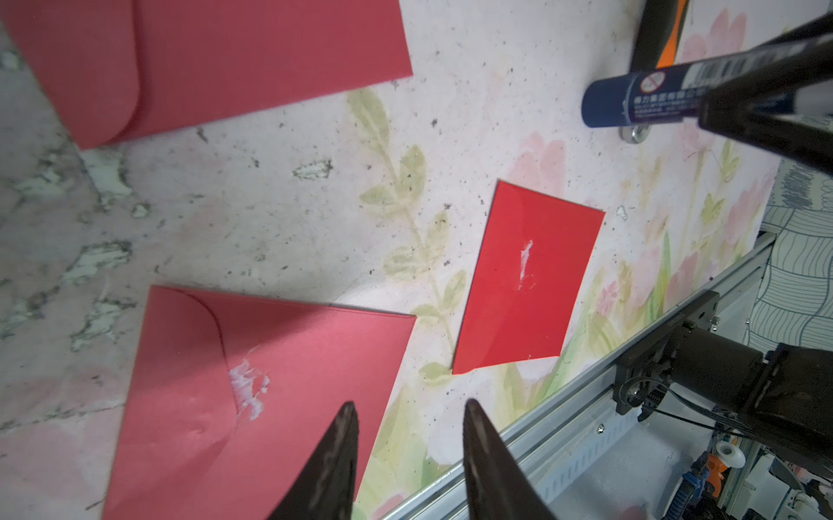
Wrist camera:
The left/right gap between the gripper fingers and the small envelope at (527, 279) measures 3.0 inches right.
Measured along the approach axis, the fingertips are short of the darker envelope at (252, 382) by 1.0 inches.
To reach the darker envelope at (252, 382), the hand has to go left.
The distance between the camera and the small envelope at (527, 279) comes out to 7.5 inches.
